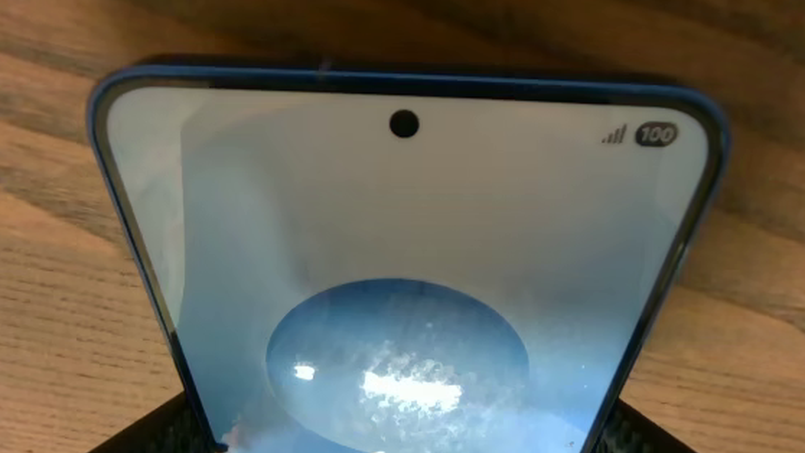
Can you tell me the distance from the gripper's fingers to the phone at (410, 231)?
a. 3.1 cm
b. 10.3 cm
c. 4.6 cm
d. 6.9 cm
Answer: c.
